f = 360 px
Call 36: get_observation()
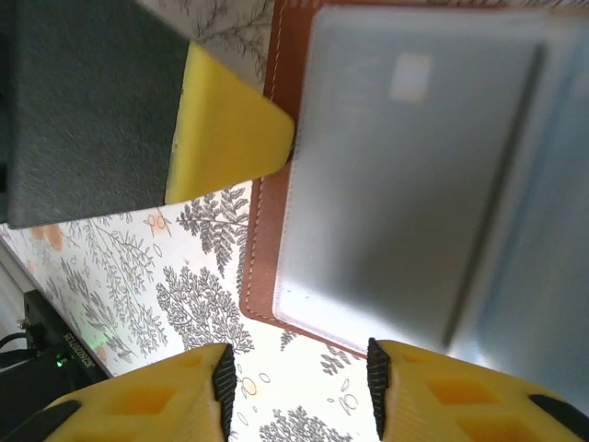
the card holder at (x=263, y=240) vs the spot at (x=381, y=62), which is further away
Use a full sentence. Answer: Of the card holder at (x=263, y=240) and the spot at (x=381, y=62), the one farther from the camera is the card holder at (x=263, y=240).
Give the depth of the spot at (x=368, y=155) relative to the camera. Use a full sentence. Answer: The range from the camera to the spot at (x=368, y=155) is 10.4 cm.
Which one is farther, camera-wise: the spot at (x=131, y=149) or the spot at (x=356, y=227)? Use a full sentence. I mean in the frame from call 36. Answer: Of the two, the spot at (x=131, y=149) and the spot at (x=356, y=227), the farther is the spot at (x=356, y=227).
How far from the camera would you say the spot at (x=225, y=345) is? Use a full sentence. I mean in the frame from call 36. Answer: The z-distance from the camera to the spot at (x=225, y=345) is 8.6 cm.
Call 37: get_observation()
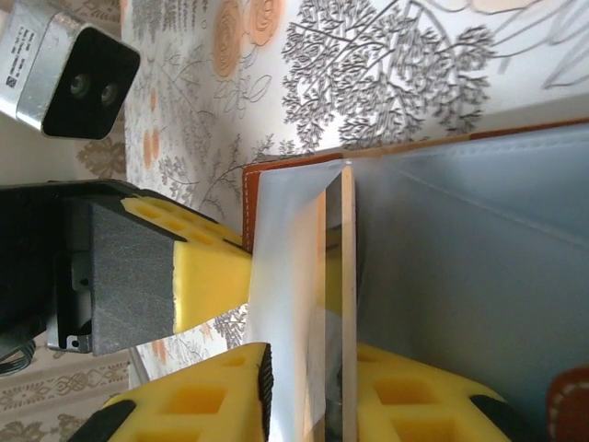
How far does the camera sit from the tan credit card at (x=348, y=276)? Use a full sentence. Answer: The estimated depth of the tan credit card at (x=348, y=276) from the camera is 7.6 cm.
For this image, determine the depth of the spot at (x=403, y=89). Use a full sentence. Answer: From the look of it, the spot at (x=403, y=89) is 9.0 cm from the camera.
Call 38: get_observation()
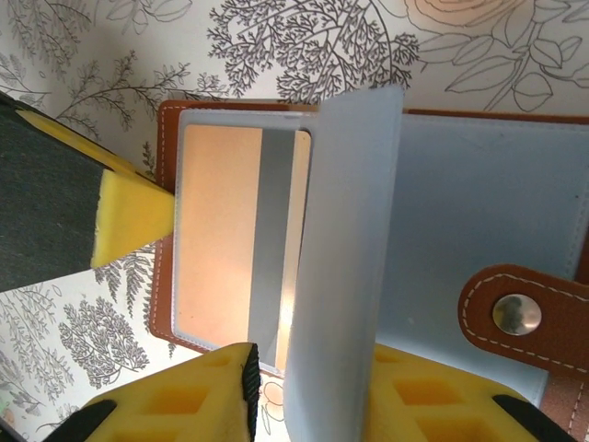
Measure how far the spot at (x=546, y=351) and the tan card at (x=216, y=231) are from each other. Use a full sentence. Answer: A straight line from the spot at (x=546, y=351) to the tan card at (x=216, y=231) would be 10.7 cm long.
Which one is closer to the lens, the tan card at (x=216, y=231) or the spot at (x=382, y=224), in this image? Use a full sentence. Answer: Of the tan card at (x=216, y=231) and the spot at (x=382, y=224), the lower depth value goes to the spot at (x=382, y=224).
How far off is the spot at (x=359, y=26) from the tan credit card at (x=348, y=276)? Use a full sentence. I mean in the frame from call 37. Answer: The distance separating the tan credit card at (x=348, y=276) and the spot at (x=359, y=26) is roughly 7.2 cm.
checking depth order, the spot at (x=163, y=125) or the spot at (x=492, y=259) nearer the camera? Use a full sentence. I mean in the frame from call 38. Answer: Of the spot at (x=163, y=125) and the spot at (x=492, y=259), the camera is closer to the spot at (x=492, y=259).
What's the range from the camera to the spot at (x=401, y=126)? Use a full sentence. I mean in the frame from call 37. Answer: The distance between the lens and the spot at (x=401, y=126) is 9.1 cm.
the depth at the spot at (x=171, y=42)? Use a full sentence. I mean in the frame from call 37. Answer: Measured from the camera, the spot at (x=171, y=42) is 26.6 cm away.
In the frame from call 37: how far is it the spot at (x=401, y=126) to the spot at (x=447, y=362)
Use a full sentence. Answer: From the spot at (x=401, y=126) to the spot at (x=447, y=362) it is 5.7 cm.
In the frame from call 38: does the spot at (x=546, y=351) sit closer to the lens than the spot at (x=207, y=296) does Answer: Yes.
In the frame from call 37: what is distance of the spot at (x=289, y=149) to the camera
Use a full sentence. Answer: The photo places the spot at (x=289, y=149) at a depth of 13.7 cm.
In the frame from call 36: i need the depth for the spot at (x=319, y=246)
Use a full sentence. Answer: Seen from the camera, the spot at (x=319, y=246) lies at a depth of 12.1 cm.
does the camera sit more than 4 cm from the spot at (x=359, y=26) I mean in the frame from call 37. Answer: Yes.
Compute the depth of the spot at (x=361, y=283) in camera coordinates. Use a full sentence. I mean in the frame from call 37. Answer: The range from the camera to the spot at (x=361, y=283) is 10.1 cm.
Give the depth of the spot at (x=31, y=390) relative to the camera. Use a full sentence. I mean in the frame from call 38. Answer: The spot at (x=31, y=390) is at a depth of 24.6 cm.
